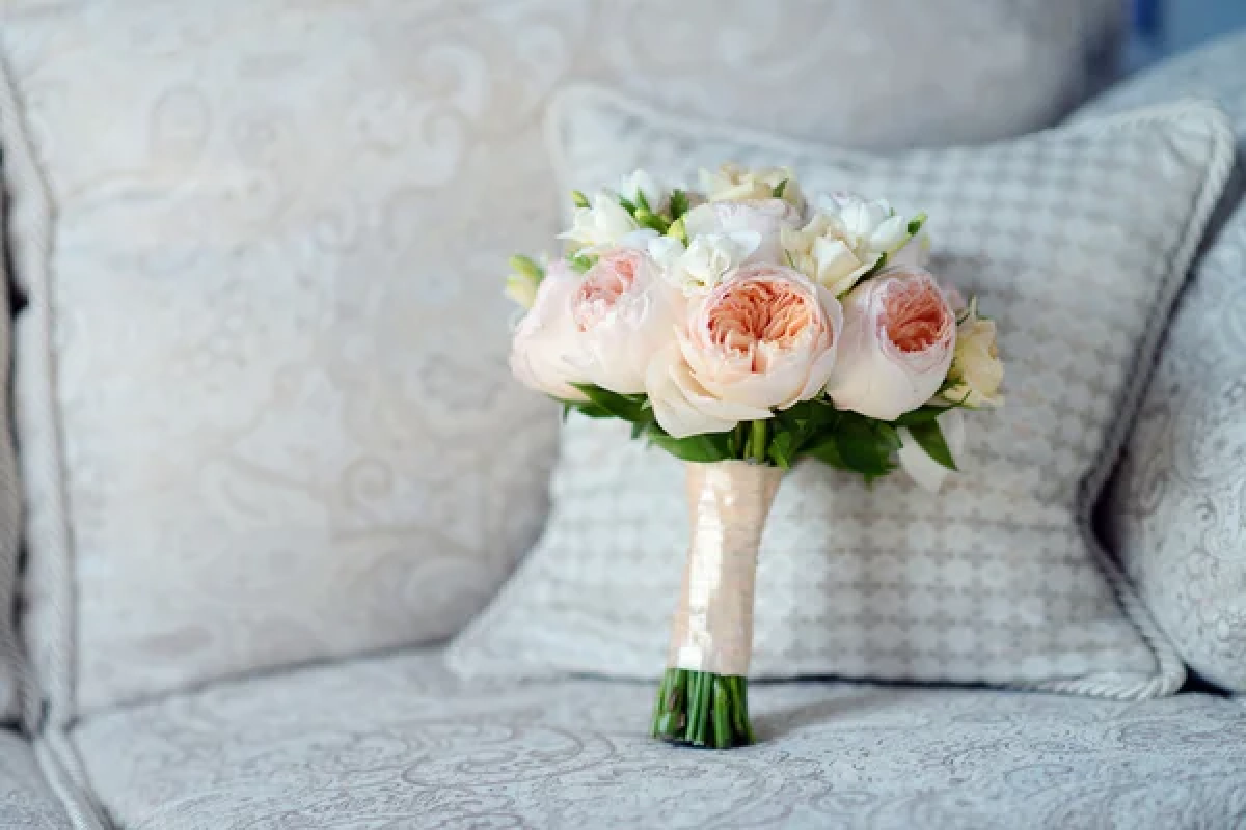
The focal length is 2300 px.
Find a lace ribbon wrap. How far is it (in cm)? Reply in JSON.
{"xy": [721, 565], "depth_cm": 120.9}
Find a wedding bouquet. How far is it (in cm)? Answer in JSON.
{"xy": [748, 372], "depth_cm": 110.7}
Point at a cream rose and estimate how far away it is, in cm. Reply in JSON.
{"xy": [746, 351], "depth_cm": 111.4}
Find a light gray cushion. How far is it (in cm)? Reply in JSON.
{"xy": [889, 536], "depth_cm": 129.5}
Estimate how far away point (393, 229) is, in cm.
144.5
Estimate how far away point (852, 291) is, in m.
1.15
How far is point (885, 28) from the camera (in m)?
1.52
